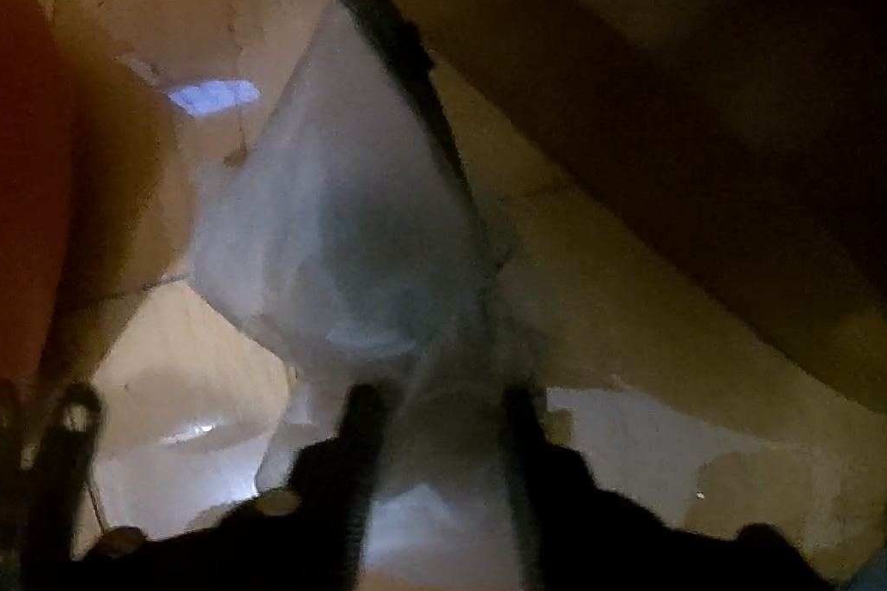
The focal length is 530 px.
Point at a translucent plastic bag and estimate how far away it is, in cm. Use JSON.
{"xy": [343, 250], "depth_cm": 13.2}
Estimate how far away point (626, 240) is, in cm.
13.4
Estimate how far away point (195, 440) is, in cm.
13.0
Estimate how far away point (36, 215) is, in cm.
10.2
